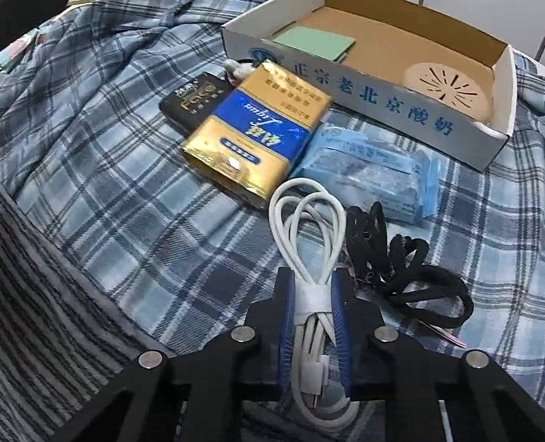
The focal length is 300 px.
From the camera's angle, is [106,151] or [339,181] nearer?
[339,181]

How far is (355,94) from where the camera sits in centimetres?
19.5

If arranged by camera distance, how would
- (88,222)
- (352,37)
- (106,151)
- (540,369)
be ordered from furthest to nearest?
(352,37) > (106,151) > (88,222) > (540,369)

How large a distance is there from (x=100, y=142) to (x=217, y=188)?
0.396 feet

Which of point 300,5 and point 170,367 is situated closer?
point 170,367

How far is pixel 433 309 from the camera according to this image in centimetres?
13.6

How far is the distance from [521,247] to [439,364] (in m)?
0.135

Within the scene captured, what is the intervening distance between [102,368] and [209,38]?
1.024 feet

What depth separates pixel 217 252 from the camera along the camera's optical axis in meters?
0.159

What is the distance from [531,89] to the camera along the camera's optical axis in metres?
0.206

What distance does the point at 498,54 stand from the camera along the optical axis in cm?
22.2

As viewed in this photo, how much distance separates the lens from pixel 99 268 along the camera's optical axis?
0.517 ft

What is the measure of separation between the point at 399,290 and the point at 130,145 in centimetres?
20.8

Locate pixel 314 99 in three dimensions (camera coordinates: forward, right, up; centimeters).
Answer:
(18.0, 2.5, 7.7)

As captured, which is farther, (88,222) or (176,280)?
(88,222)

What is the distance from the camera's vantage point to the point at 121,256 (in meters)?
0.161

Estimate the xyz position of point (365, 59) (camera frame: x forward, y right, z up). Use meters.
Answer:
(0.246, 0.086, 0.154)

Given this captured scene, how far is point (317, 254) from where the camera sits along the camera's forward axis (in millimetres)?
156

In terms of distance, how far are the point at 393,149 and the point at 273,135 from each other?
0.068 meters

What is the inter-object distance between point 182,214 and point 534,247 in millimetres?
218

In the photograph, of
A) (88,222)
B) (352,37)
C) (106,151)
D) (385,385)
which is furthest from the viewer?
(352,37)

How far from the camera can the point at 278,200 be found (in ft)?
0.529

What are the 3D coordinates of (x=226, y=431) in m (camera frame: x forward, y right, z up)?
(0.050, -0.011, -0.043)
